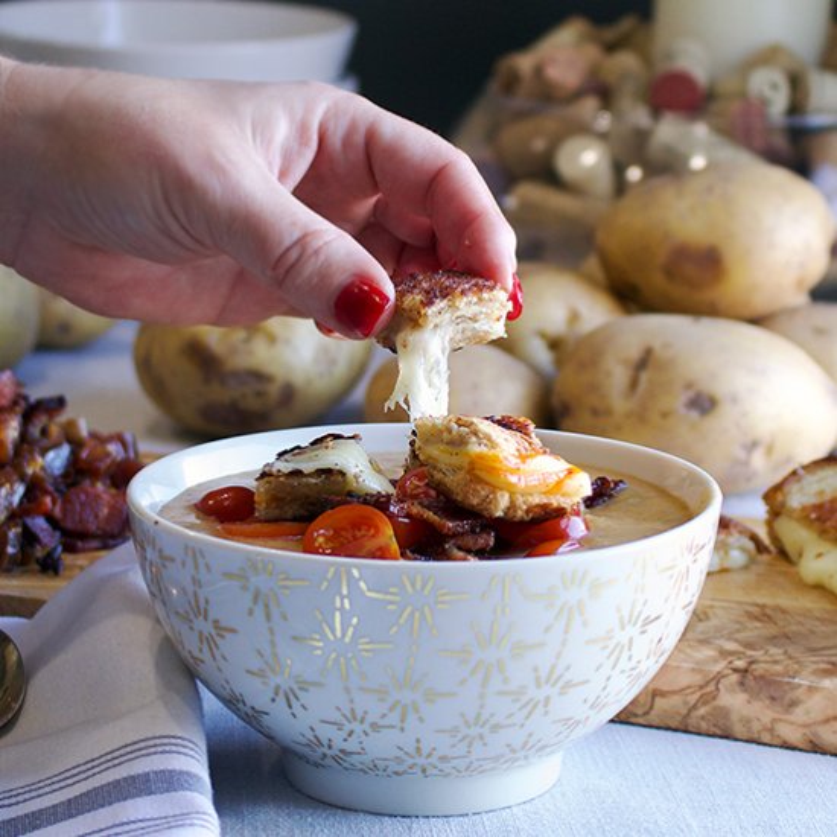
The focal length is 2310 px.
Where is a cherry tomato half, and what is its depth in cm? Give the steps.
Location: (352, 533)
Edge pixels: (306, 530), (394, 536)
Size in pixels = sqrt((394 - 306)^2 + (536 - 530)^2) = 88 px
True size: about 2.1 cm
Depth = focal length * true size / size in pixels = 2310 * 2.1 / 88 = 55.1 cm
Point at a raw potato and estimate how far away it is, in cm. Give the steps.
Location: (247, 375)
Edge pixels: (137, 375), (362, 369)
Size in pixels = sqrt((362 - 137)^2 + (375 - 369)^2) = 225 px
True size: about 8.7 cm
Depth = focal length * true size / size in pixels = 2310 * 8.7 / 225 = 89.3 cm
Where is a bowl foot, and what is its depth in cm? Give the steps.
Location: (422, 787)
Edge pixels: (288, 778), (550, 787)
Size in pixels = sqrt((550 - 288)^2 + (787 - 778)^2) = 262 px
True size: about 6.5 cm
Depth = focal length * true size / size in pixels = 2310 * 6.5 / 262 = 57.3 cm
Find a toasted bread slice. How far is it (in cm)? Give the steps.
Location: (496, 467)
Edge pixels: (413, 437), (583, 498)
Size in pixels = sqrt((583 - 413)^2 + (498 - 437)^2) = 181 px
True size: about 4.4 cm
Depth = focal length * true size / size in pixels = 2310 * 4.4 / 181 = 56.2 cm
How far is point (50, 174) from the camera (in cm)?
65.7
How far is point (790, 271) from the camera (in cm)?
91.9
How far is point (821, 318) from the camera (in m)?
0.914
